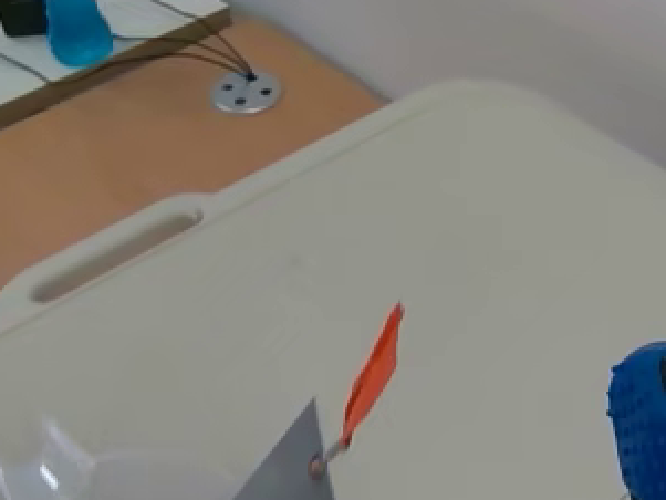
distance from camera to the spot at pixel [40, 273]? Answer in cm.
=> Around 47.2 centimeters.
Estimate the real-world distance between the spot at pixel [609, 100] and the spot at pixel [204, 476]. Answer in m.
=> Roughly 0.522 meters in a straight line.
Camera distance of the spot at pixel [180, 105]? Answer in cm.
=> About 93.9 centimeters.
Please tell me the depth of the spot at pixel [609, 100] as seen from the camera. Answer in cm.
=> It's roughly 69.8 centimeters from the lens.
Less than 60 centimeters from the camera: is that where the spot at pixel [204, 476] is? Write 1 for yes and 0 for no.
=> 1
